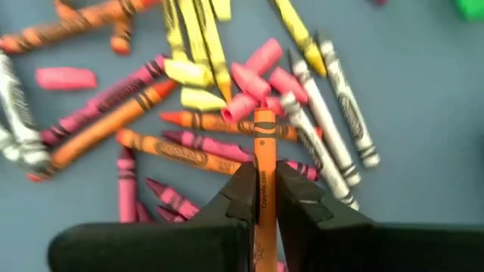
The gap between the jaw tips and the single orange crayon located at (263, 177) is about 1.6 cm.
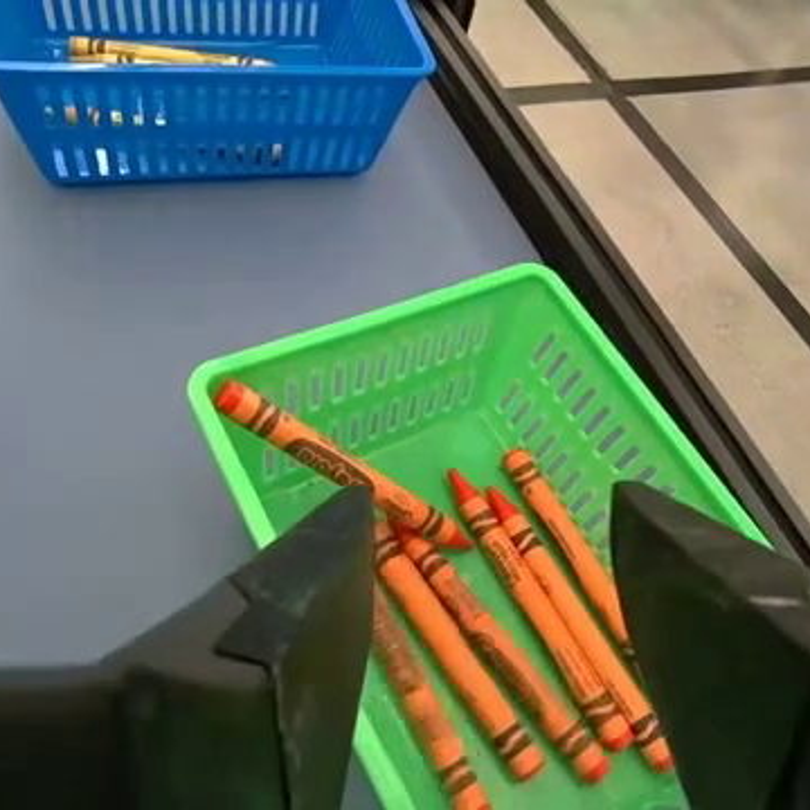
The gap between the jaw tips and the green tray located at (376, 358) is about 10.2 cm.
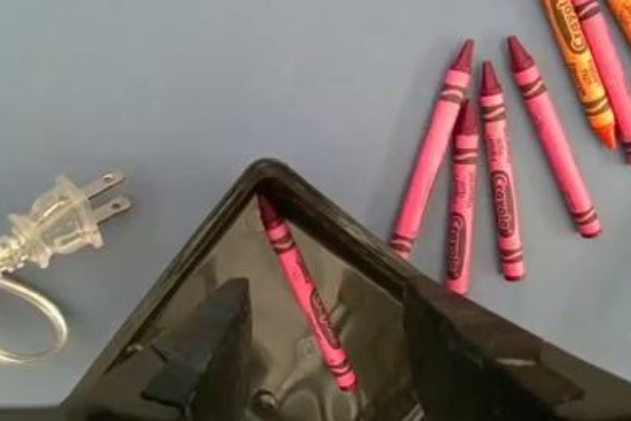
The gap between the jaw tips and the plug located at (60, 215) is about 10.5 cm.
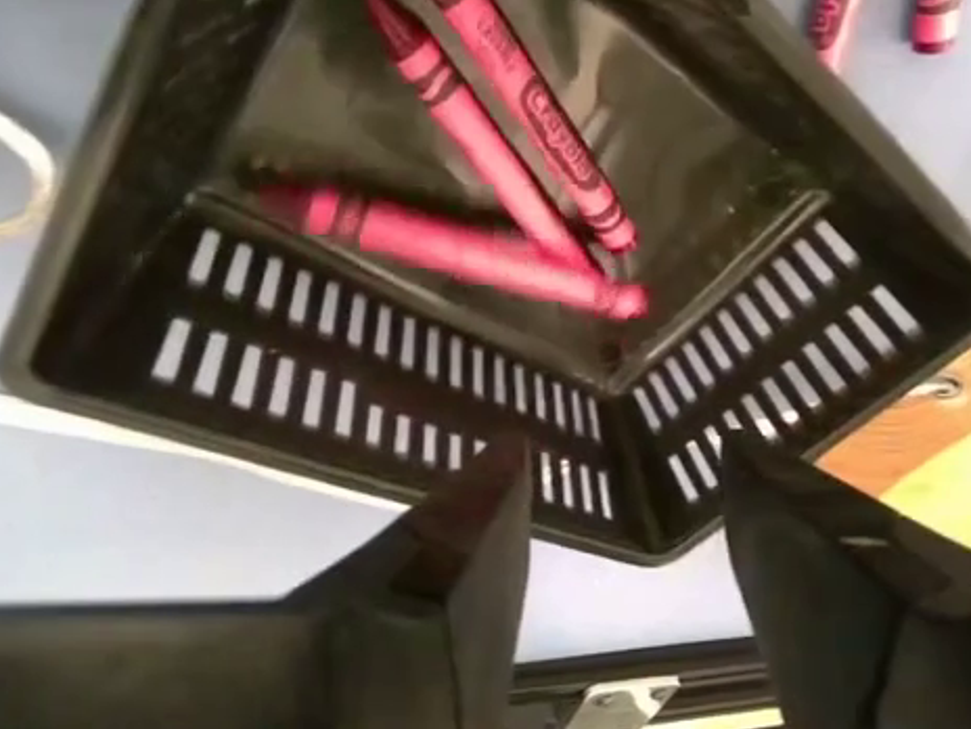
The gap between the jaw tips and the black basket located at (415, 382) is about 6.9 cm.
